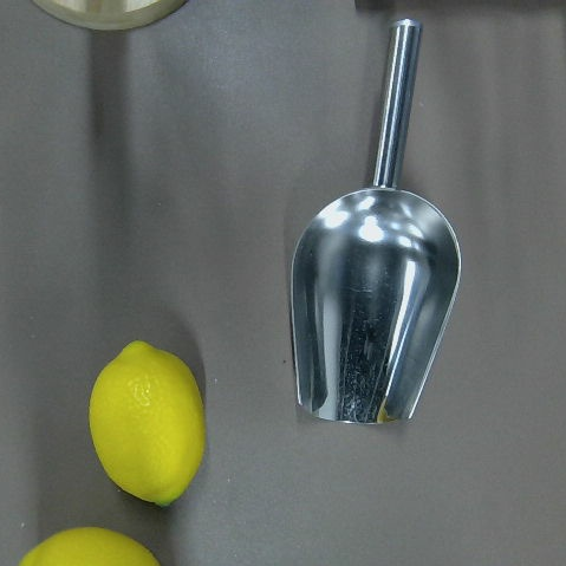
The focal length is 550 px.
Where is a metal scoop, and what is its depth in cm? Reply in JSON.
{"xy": [375, 306], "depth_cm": 32.4}
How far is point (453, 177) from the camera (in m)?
0.356
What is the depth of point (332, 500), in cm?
34.9
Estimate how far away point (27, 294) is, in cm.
35.3
